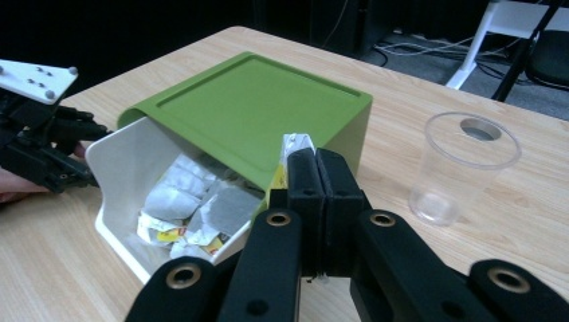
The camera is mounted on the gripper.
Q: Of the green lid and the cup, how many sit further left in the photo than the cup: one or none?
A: one
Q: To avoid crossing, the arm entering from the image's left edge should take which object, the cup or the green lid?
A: the green lid
